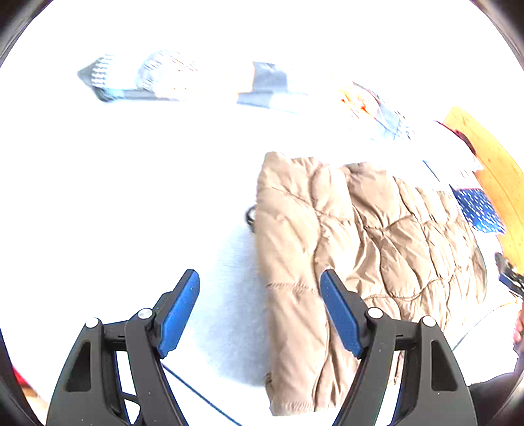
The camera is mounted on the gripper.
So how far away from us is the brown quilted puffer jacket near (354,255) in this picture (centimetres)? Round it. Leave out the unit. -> 18
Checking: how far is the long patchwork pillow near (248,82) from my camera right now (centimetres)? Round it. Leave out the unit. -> 51
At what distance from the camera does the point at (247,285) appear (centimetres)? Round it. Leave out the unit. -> 24
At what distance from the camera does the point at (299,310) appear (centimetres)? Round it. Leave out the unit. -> 14
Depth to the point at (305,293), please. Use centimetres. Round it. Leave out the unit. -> 15
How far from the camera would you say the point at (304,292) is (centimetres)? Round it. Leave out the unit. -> 15
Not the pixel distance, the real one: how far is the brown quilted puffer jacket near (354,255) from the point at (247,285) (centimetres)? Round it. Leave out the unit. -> 13
